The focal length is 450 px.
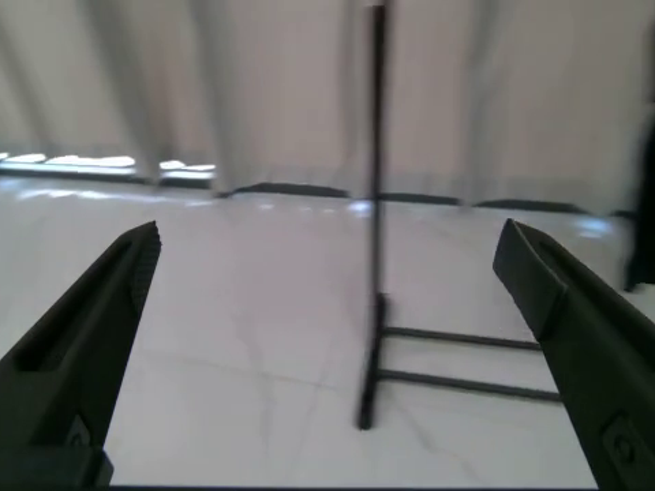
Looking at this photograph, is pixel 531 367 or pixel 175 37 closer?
pixel 531 367

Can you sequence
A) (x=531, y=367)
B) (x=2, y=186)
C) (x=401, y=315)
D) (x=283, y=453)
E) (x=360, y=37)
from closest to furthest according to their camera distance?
(x=283, y=453) < (x=531, y=367) < (x=401, y=315) < (x=360, y=37) < (x=2, y=186)

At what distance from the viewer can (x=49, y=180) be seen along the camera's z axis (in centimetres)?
195.8

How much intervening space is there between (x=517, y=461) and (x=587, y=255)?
0.79 metres

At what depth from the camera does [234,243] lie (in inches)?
58.57

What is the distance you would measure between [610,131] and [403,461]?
1229 mm

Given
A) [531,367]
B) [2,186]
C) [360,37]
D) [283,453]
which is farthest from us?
[2,186]

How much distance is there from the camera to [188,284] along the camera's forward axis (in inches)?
51.94

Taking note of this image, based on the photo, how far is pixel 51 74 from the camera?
5.735ft

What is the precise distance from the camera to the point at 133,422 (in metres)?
0.92

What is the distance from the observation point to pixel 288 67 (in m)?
1.55

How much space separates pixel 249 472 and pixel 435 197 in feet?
3.82

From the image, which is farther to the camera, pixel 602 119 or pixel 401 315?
pixel 602 119

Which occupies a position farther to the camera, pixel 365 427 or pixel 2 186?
pixel 2 186

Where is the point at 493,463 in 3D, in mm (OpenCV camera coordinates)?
(306, 404, 832)

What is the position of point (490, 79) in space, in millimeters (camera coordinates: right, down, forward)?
(519, -529, 1445)

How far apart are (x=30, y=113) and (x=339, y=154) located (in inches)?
55.33

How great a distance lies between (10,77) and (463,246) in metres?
1.96

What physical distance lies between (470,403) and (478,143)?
0.92 m

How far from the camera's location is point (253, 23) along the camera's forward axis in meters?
1.49

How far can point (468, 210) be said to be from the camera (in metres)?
1.60

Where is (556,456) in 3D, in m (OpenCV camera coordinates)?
(0.424, 0.393, 0.843)

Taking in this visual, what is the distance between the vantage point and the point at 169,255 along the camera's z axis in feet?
4.72
